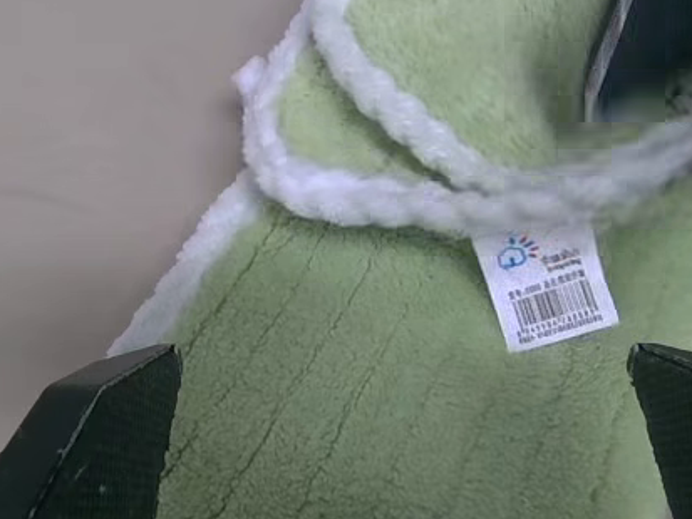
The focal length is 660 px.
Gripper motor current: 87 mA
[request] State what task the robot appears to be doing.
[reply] It seems to be handling or folding a piece of cloth, though the exact goal isn't clear.
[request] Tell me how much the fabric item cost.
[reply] I can't tell its price from the photo.
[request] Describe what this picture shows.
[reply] A close-up from a gripper camera shows soft green fabric with fluffy white edging and a small white printed label, lying on a plain pale surface with dark gripper parts at the edges.
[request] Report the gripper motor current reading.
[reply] 87 mA
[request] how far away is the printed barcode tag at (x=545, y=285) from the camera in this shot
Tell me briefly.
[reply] Measured from the camera, the printed barcode tag at (x=545, y=285) is 0.140 m away.
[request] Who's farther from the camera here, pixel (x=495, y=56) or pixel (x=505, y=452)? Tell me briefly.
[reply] In this photo, of pixel (x=495, y=56) and pixel (x=505, y=452), the more distant one is pixel (x=495, y=56).
